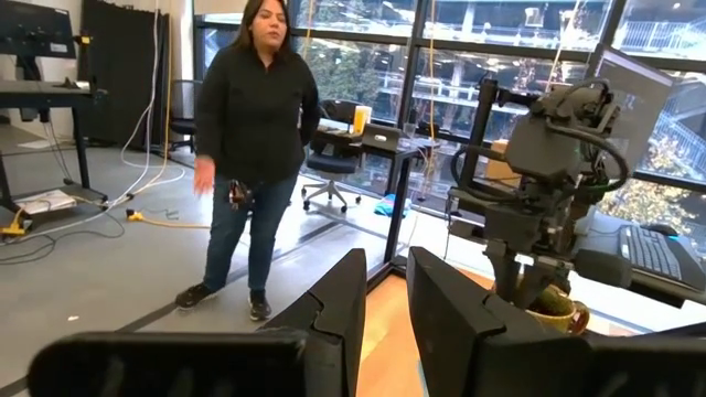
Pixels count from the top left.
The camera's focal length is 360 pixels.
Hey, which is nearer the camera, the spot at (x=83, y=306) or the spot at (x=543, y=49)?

The spot at (x=83, y=306)

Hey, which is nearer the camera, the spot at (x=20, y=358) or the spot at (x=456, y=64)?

The spot at (x=20, y=358)

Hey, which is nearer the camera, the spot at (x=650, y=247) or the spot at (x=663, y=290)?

The spot at (x=663, y=290)

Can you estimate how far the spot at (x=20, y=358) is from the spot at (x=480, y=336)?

2.3 meters

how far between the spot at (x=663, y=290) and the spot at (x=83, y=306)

2.6 meters

